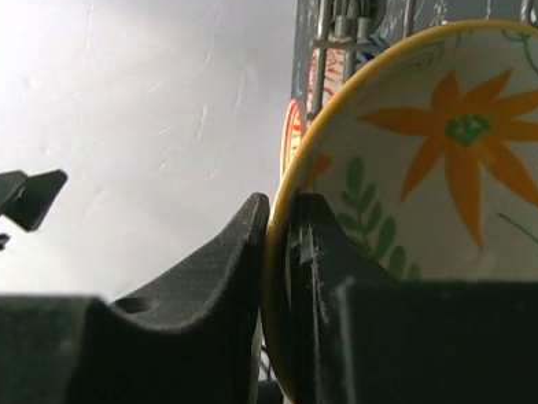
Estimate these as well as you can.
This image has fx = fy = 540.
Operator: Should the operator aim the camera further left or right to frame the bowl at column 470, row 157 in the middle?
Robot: right
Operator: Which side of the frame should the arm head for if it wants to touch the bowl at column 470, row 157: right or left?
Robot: right
